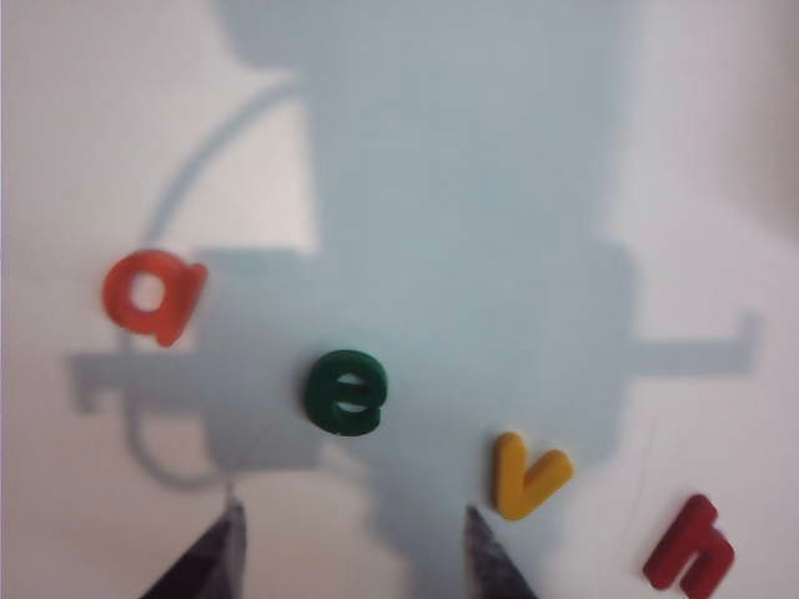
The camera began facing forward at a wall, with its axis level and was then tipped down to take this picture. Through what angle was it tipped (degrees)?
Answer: Roughly 73 deg
